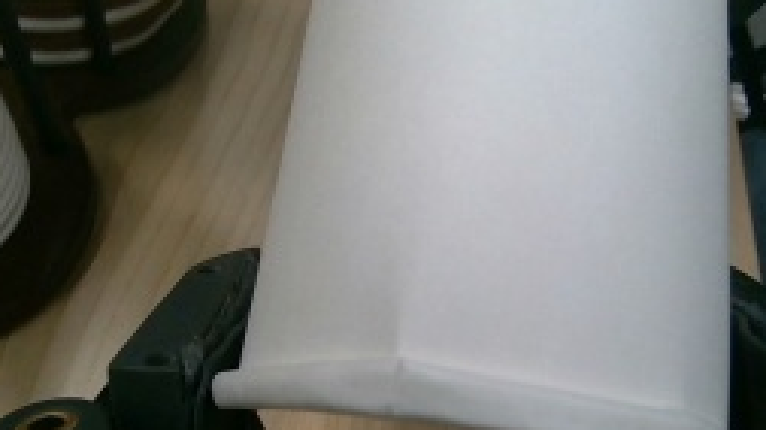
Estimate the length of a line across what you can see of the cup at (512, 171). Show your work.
True size: about 5.4 cm
Endpoints: (285, 139), (728, 203)
Size in pixels = sqrt((728 - 285)^2 + (203 - 139)^2) = 448 px
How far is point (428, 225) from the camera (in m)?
0.07
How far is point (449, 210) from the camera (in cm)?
6.8
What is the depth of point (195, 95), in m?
0.25
